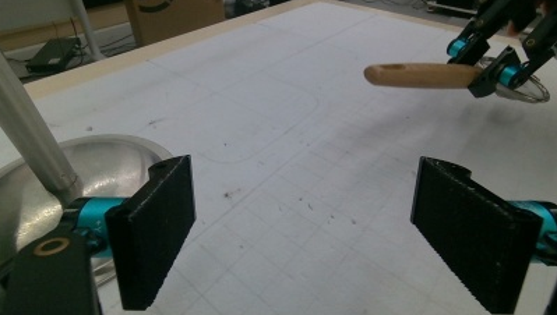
Of the handle at column 419, row 75 and the surface at column 35, row 211, the one farther from the camera is the handle at column 419, row 75.
In camera coordinates, the surface at column 186, row 110 has a depth of 11.8 inches.
Between the surface at column 243, row 303 and the surface at column 501, row 188, the one that comes first in depth is the surface at column 243, row 303.
The surface at column 25, row 251 lies at a distance from the handle at column 419, row 75 of about 10.0 inches.
Of the surface at column 25, row 251 and the surface at column 225, row 209, the one in front from the camera's view is the surface at column 25, row 251.
The camera sees the surface at column 380, row 233 at a depth of 7.7 inches.
The vector from the surface at column 35, row 211 to the surface at column 501, row 188 has a length of 12.9 inches.
